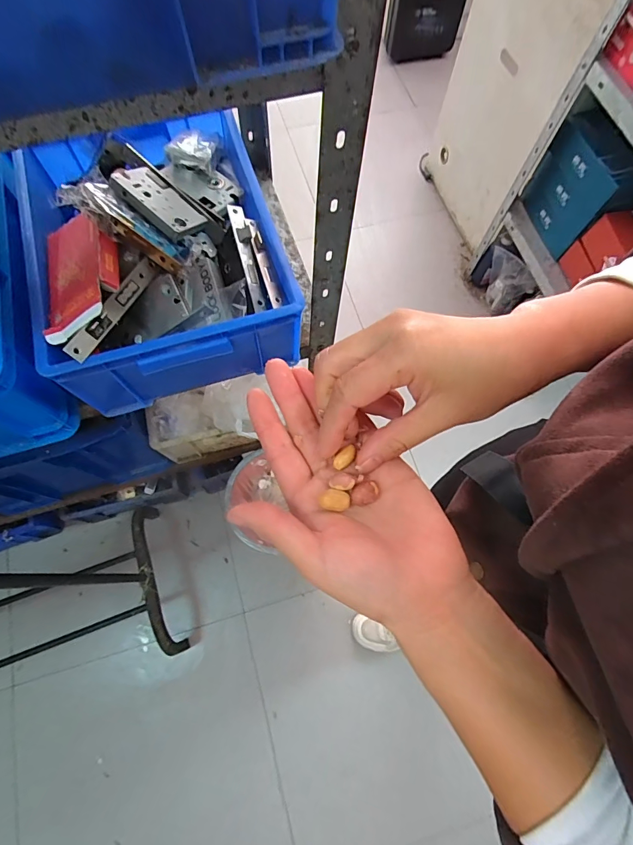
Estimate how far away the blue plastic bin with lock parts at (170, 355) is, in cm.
52.9
